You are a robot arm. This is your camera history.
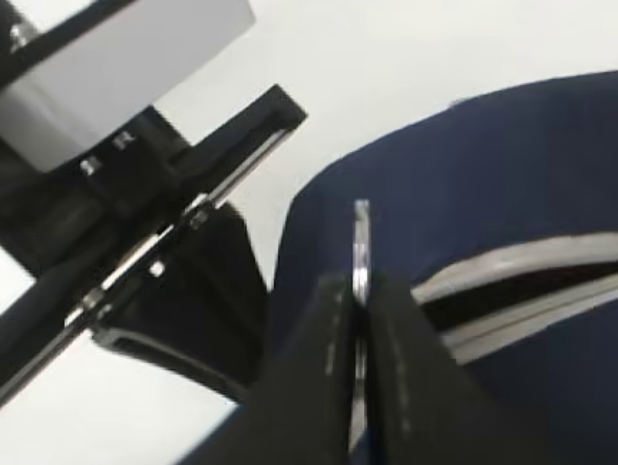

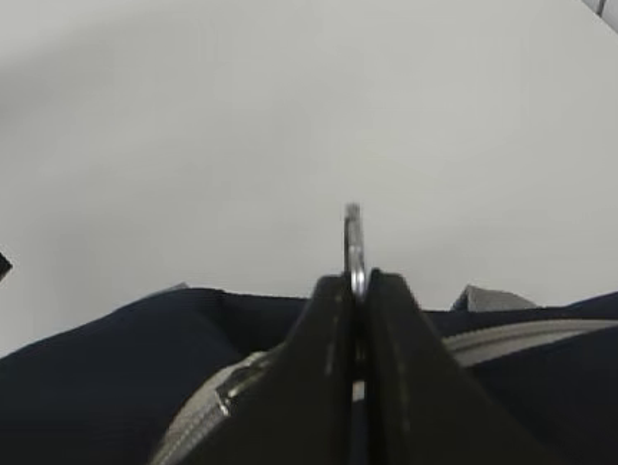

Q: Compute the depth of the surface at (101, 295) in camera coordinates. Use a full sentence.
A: The estimated depth of the surface at (101, 295) from the camera is 424 millimetres.
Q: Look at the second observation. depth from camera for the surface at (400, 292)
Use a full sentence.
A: The distance between the lens and the surface at (400, 292) is 109 millimetres.
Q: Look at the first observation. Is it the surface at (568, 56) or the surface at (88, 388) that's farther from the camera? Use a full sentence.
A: Of the pair the surface at (568, 56) and the surface at (88, 388), the one farther out is the surface at (568, 56).
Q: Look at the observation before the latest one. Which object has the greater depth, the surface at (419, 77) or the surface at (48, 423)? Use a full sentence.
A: Comparing how far the surface at (419, 77) and the surface at (48, 423) are from the camera, the farther is the surface at (419, 77).
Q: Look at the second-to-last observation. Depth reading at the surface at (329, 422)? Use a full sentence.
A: From the lens, the surface at (329, 422) is about 77 millimetres away.
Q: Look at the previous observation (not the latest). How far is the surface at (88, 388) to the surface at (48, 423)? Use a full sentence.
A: Going straight from the surface at (88, 388) to the surface at (48, 423) covers 27 millimetres.
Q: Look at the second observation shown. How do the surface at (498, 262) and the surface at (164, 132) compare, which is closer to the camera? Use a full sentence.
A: The surface at (498, 262) and the surface at (164, 132) differ in depth, and the closer of them is the surface at (498, 262).
